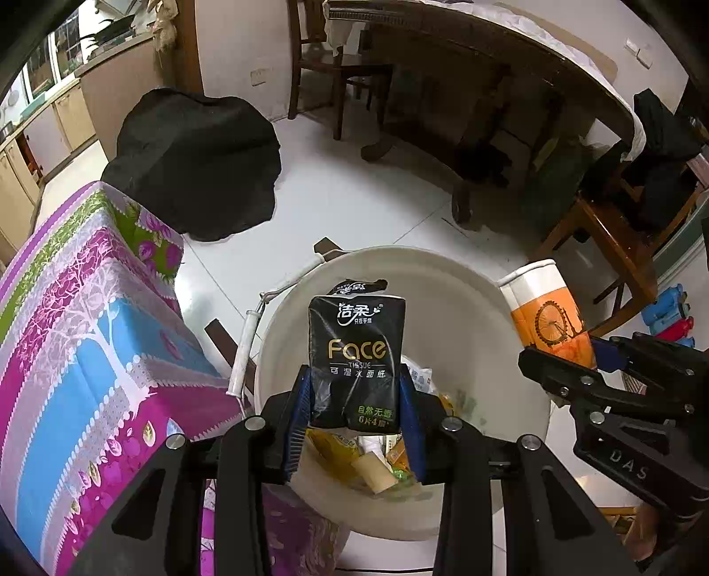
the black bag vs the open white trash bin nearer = the open white trash bin
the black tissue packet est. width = 4 cm
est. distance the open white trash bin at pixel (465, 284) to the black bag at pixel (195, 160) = 95 cm
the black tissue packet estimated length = 6 cm
